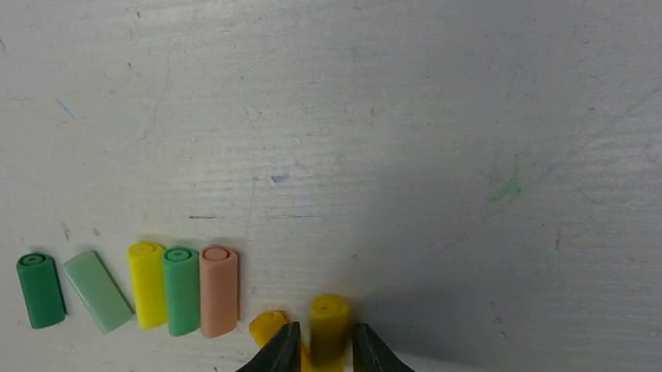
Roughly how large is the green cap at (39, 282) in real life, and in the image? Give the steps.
True size ≈ 3.1 cm
Edge pixels: (32, 252), (50, 324)
Size in the image = sqrt((50 - 32)^2 + (324 - 252)^2) = 74 px
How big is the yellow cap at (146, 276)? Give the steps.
True size ≈ 3.1 cm
Edge pixels: (145, 242), (149, 327)
Size in the image = sqrt((149 - 145)^2 + (327 - 242)^2) = 85 px
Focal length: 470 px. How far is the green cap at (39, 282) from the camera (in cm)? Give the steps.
Distance from the camera = focal length * true size / size in the image = 470 * 3.1 / 74 = 19.7 cm
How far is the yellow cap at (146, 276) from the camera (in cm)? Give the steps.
Distance from the camera = focal length * true size / size in the image = 470 * 3.1 / 85 = 17.1 cm
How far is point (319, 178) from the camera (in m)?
0.131
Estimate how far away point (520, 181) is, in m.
0.114
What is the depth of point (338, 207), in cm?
13.3
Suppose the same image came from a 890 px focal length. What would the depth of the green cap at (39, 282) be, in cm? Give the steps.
Distance from the camera = focal length * true size / size in the image = 890 * 3.1 / 74 = 37.3 cm
